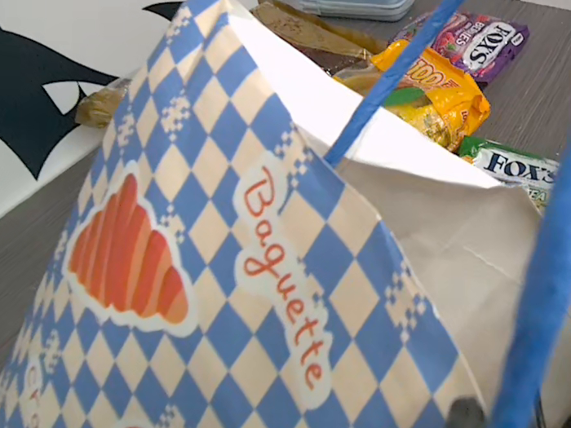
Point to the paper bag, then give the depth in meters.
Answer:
[207,287], 0.180 meters

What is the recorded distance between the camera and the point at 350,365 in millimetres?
124

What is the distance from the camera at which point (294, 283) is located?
0.487 feet

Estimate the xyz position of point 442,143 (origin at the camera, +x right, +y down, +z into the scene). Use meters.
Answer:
(0.143, -0.059, 0.494)

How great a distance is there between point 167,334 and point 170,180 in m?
0.044

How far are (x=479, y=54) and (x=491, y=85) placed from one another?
0.118ft

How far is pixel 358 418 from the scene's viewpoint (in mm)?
119

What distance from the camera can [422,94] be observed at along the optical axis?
1.655ft

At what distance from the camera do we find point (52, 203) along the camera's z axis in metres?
0.652

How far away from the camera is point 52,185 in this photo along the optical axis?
67.3cm

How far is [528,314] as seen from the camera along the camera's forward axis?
0.198 ft

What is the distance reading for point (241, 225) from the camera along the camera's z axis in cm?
17.3

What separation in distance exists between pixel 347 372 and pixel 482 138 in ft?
1.392

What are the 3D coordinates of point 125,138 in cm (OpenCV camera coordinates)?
(-5.3, -2.7, 22.6)
